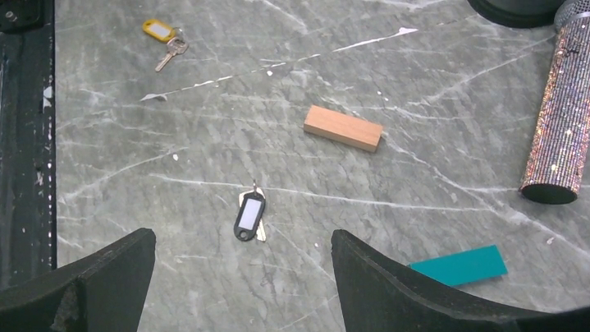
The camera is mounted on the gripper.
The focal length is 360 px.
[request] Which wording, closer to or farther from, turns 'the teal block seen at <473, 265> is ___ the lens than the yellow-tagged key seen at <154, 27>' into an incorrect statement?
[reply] farther from
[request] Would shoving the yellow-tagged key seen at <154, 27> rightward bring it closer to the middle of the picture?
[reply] yes
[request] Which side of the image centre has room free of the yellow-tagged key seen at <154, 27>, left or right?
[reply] right
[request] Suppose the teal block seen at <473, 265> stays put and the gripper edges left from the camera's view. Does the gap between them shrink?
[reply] no
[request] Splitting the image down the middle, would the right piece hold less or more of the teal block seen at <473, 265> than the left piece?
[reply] more
